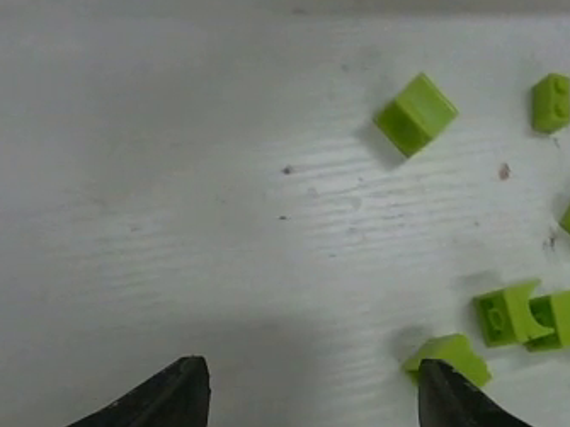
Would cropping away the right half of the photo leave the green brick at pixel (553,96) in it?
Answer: no
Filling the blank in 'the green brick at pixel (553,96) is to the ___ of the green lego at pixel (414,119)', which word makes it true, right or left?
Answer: right
